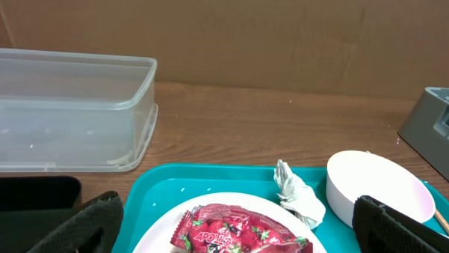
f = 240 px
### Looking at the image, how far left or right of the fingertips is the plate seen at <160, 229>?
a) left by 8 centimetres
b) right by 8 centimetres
a

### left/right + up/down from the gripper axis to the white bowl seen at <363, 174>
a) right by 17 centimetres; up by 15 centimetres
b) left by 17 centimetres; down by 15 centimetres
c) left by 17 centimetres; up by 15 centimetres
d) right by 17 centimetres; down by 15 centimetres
d

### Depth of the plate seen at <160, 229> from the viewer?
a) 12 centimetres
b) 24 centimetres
b

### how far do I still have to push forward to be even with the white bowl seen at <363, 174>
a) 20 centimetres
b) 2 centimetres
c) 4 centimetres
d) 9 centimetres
a

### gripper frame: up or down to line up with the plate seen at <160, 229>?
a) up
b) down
b

